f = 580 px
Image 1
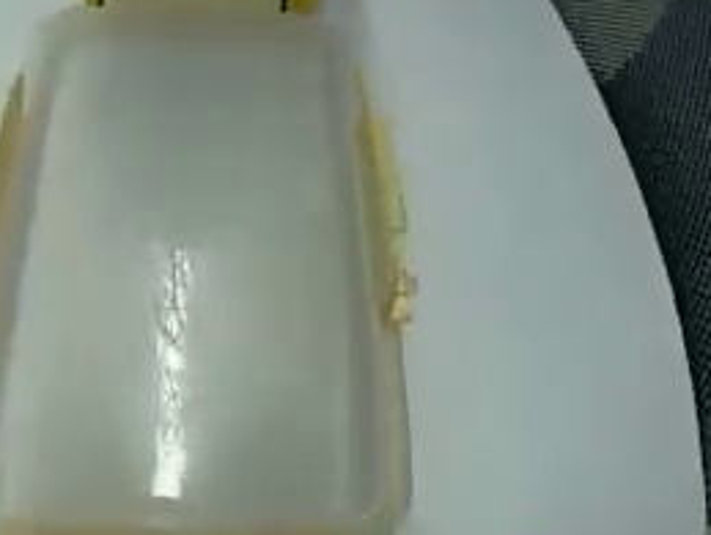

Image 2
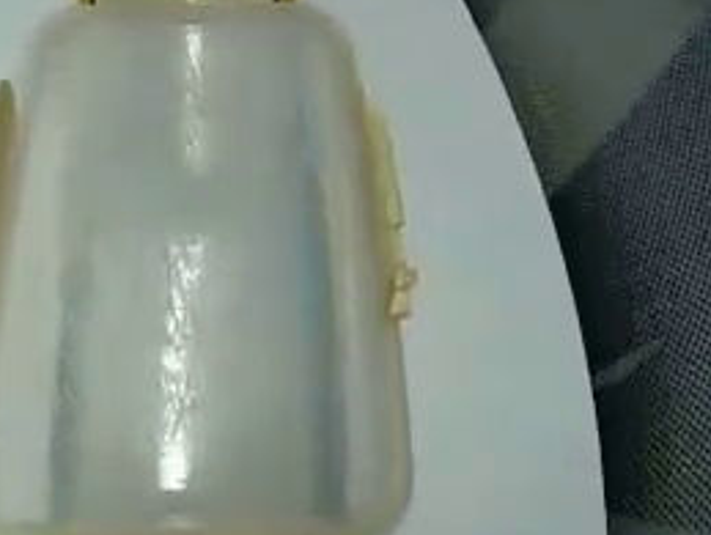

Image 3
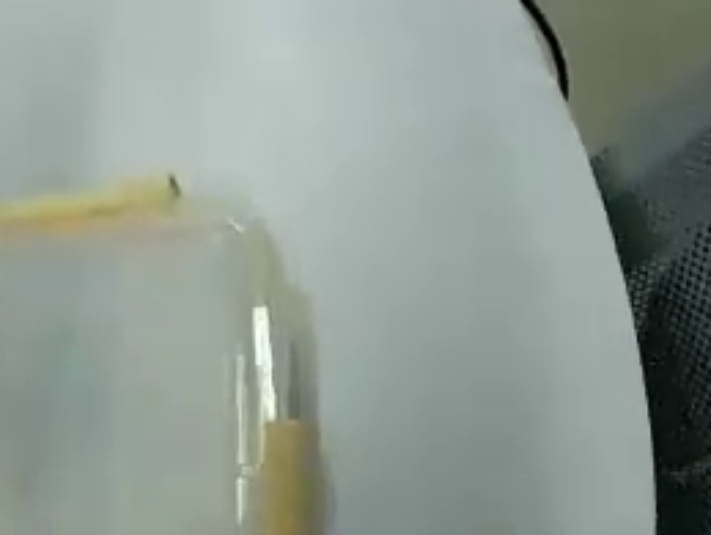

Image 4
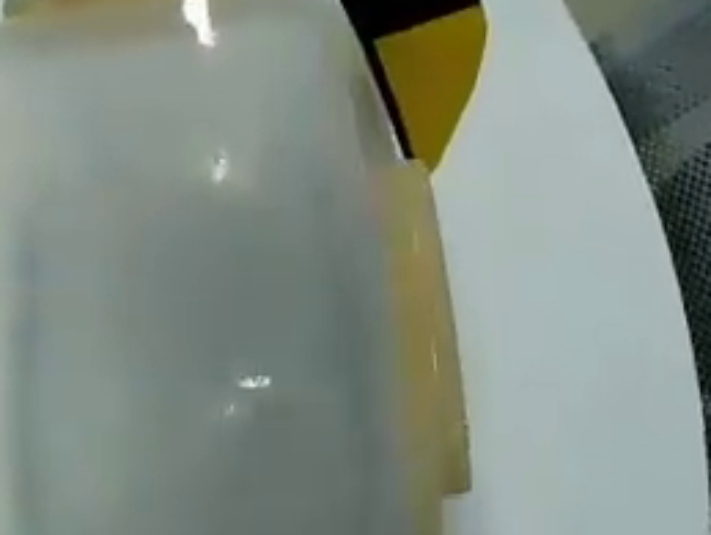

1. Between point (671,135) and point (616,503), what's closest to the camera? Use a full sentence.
In the comparison between point (671,135) and point (616,503), the closer to the camera is point (616,503).
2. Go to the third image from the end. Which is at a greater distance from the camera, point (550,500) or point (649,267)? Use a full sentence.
Out of point (550,500) and point (649,267), the one further from the camera is point (649,267).
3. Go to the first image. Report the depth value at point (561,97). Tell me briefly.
The range from the camera to point (561,97) is 23cm.
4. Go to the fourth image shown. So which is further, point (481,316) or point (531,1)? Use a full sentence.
Checking point (481,316) against point (531,1), the farther from the camera turns out to be point (531,1).
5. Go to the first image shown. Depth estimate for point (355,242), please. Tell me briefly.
Judging by eye, point (355,242) is 16cm from the camera.
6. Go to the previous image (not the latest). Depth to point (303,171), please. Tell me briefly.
Point (303,171) lies at roughly 22cm from the camera.
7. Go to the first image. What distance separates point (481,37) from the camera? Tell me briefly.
Judging by eye, point (481,37) is 23cm from the camera.
